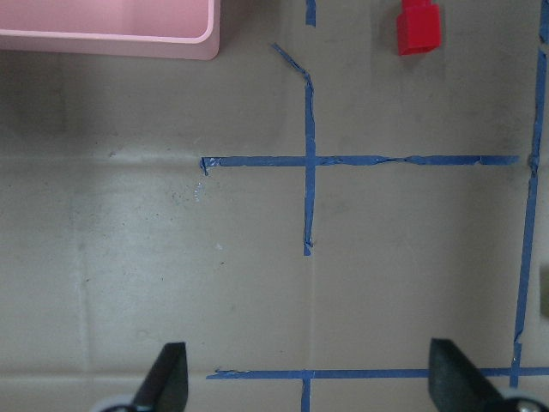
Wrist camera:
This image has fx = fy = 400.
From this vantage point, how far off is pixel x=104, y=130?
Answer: 411 mm from the camera.
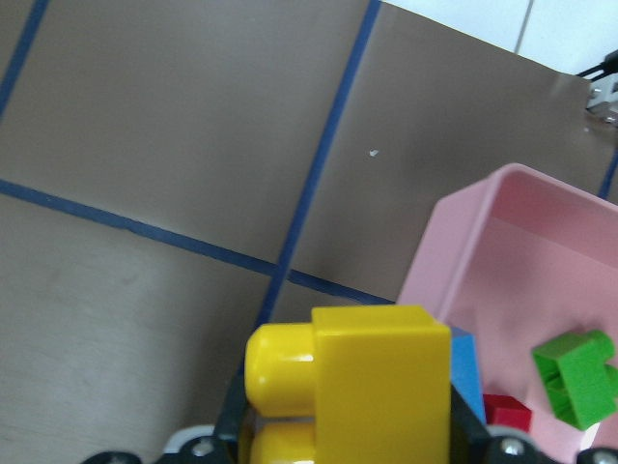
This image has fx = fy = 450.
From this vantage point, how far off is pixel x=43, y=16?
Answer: 334 mm from the camera.
